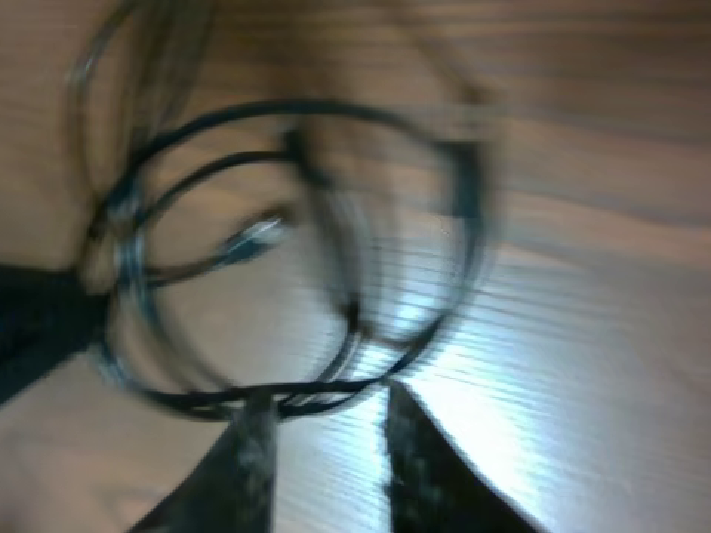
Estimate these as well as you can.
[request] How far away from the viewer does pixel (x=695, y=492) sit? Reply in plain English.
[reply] The estimated depth of pixel (x=695, y=492) from the camera is 18.2 centimetres.
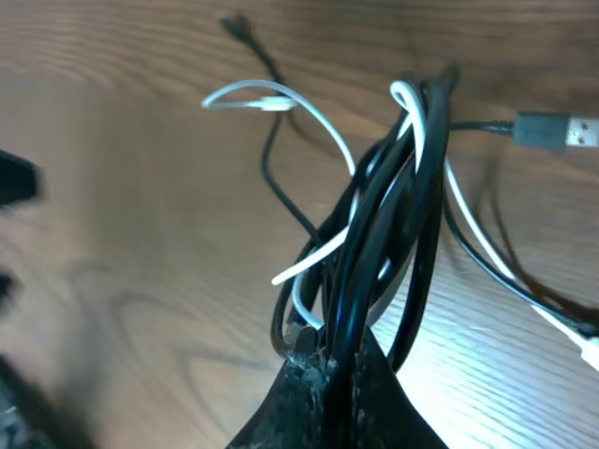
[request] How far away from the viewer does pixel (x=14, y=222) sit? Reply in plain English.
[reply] The estimated depth of pixel (x=14, y=222) from the camera is 57.4 centimetres.
